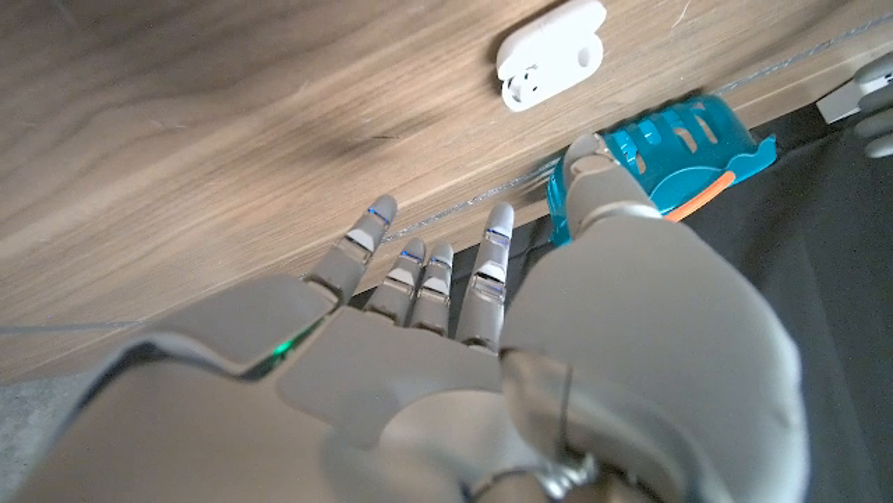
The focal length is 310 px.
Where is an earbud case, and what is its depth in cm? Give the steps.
Pixel: (554, 55)
Edge pixels: (502, 80), (596, 30)
Span in pixels = √((596 - 502)² + (80 - 30)²) = 106 px
True span ≈ 5.8 cm
Distance = focal length × true span / span in pixels = 310 × 5.8 / 106 = 17.0 cm
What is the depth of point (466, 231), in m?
0.540
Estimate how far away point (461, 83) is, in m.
0.194
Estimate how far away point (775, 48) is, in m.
0.315
